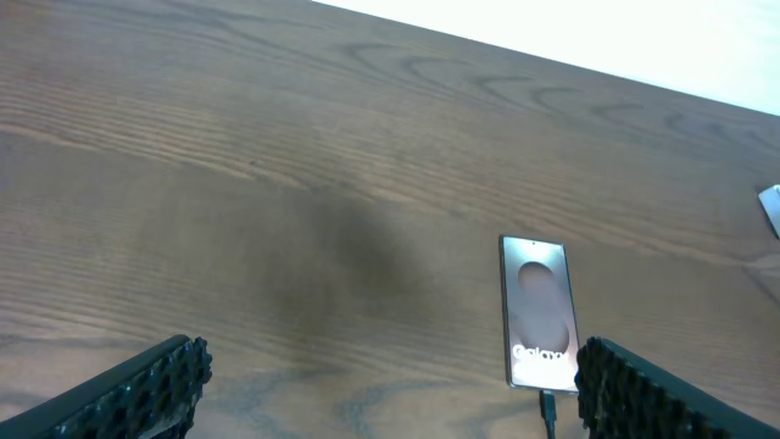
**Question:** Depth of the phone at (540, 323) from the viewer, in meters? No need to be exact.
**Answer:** 0.40 m or so.

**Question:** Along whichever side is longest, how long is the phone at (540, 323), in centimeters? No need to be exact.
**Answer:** Maybe 16 cm.

